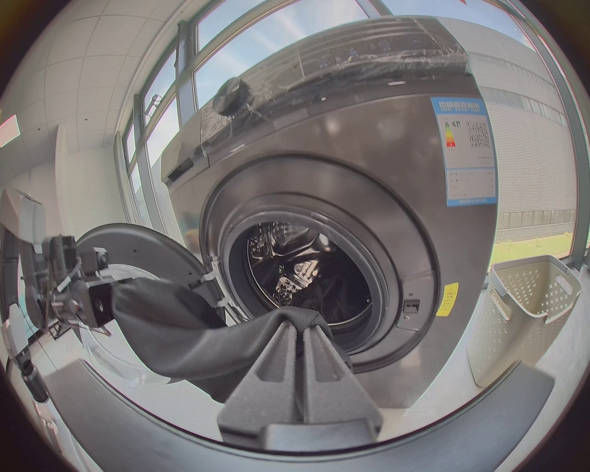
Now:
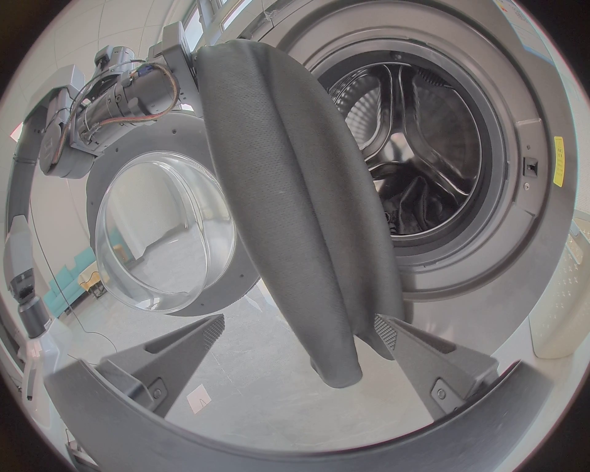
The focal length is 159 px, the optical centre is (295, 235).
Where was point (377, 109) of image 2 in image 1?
hidden
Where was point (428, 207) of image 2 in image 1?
[348, 297]
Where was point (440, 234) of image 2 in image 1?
[349, 328]
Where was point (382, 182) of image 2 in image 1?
[316, 262]
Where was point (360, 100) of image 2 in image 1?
hidden
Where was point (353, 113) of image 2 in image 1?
hidden
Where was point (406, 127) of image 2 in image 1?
hidden
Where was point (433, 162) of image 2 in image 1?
hidden
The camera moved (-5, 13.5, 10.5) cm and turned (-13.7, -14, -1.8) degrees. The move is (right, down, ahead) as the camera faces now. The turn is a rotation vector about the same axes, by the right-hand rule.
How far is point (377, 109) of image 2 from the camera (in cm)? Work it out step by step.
Same point in image 1: hidden, so can't triangulate
Estimated depth ≈ 34.4 cm
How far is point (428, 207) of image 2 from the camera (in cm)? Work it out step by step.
Same point in image 1: (348, 297)
Lens distortion: too large to triangulate
Estimated depth ≈ 27.3 cm
